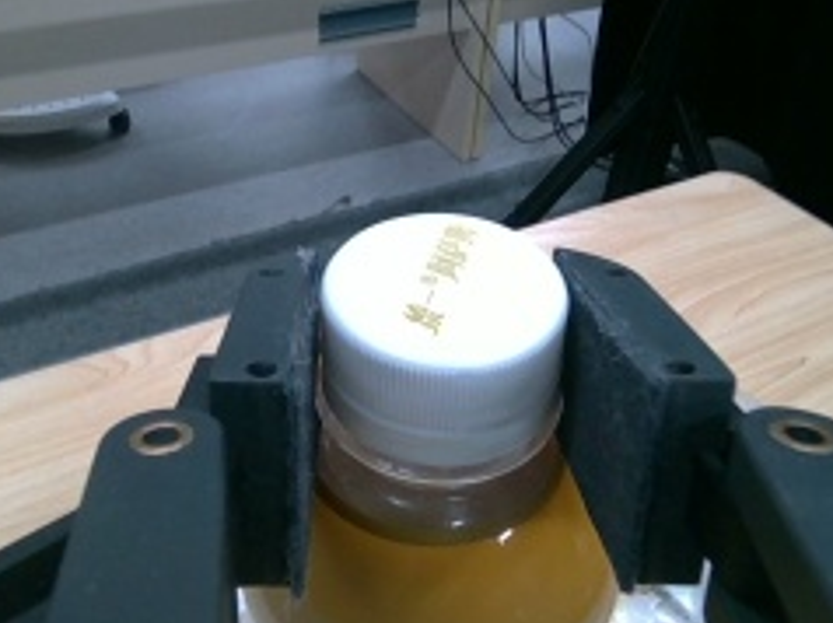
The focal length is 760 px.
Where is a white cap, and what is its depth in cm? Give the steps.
Position in the image: (442, 288)
Endpoints: (323, 341), (561, 341)
Apparent size = 561 - 323 = 238 px
Physical size ~ 2.8 cm
Depth = focal length * physical size / apparent size = 760 * 2.8 / 238 = 8.9 cm
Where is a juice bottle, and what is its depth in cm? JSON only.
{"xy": [463, 593], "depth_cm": 8.9}
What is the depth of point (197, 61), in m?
1.400
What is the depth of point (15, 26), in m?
1.233
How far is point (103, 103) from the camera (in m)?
1.783
